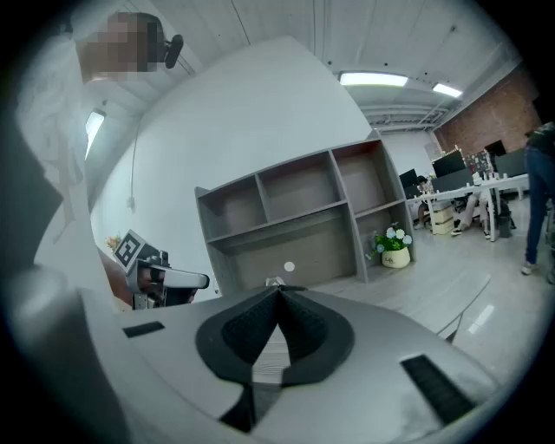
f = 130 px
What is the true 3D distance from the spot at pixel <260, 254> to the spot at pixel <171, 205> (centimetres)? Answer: Roughly 71.3 centimetres in a straight line.
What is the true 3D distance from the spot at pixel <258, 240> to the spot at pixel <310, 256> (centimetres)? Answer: Roughly 26.3 centimetres in a straight line.
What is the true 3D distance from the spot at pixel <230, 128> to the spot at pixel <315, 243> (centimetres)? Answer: Roughly 82.4 centimetres in a straight line.
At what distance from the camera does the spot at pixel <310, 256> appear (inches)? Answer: Around 23.8 inches.
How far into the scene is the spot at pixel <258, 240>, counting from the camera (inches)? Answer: About 25.4 inches from the camera.
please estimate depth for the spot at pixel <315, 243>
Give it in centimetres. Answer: 60.1 centimetres, roughly.
